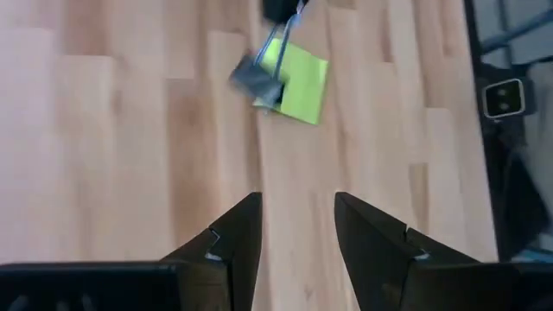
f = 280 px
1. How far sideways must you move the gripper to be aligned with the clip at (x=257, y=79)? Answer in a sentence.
The lateral move that lines the hand up with the clip at (x=257, y=79) is 3.3 centimeters left.
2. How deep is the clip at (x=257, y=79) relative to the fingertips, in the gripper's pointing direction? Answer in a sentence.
Only counting the approach direction, the clip at (x=257, y=79) is forward of the fingertip plane by 20.0 centimeters.
